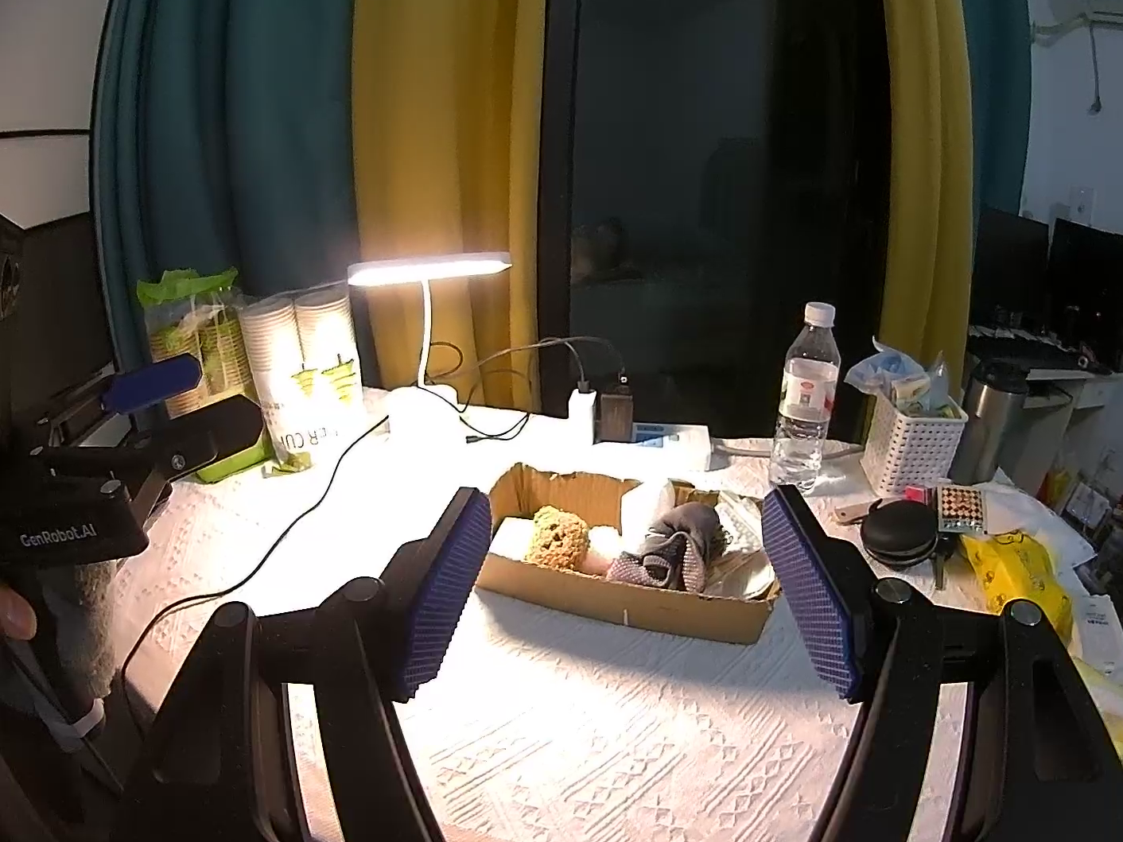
Q: open gripper how much for the small brown plush bear? (in m) Digits only.
A: 0.048
Q: What distance separates the lit desk lamp from the camera? (in m) Digits only.
A: 0.430
Q: i need the depth for the shallow cardboard box
(in m) Digits only.
A: 0.346
Q: Need depth of the small brown plush bear from the camera. (in m) Digits only.
A: 0.391
